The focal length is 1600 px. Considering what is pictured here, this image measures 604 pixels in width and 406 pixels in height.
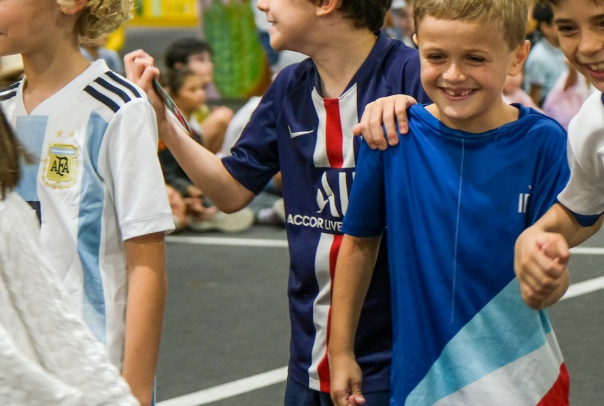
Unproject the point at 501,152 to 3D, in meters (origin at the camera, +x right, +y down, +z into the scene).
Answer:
(0.44, -0.11, 3.50)

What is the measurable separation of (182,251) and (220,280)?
1.01 meters

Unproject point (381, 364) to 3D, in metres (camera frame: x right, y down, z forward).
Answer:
(0.18, 0.38, 3.73)

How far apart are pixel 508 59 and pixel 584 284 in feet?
17.9

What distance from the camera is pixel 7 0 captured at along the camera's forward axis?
3426mm

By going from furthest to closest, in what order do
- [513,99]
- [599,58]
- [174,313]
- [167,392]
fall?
[513,99]
[174,313]
[167,392]
[599,58]

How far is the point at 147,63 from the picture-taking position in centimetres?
369

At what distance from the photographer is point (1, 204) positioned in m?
2.67

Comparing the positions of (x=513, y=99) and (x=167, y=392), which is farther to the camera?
(x=513, y=99)

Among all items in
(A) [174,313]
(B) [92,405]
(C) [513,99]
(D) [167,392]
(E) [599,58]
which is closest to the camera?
(B) [92,405]

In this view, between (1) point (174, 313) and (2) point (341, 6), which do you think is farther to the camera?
(1) point (174, 313)

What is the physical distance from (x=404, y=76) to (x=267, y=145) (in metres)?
0.41

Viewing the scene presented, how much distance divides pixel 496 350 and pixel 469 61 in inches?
24.8

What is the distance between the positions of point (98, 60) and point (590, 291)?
17.9ft

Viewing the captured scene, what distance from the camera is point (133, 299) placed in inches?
132

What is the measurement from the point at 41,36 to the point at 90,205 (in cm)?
39

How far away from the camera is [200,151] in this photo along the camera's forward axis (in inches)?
154

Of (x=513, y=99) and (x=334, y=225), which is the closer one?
(x=334, y=225)

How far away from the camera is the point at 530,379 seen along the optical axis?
348 cm

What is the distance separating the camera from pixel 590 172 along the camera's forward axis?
11.0 feet

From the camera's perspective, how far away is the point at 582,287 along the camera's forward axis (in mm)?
8691

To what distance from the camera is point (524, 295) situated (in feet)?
10.6

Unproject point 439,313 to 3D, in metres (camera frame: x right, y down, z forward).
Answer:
(0.30, 0.24, 3.51)
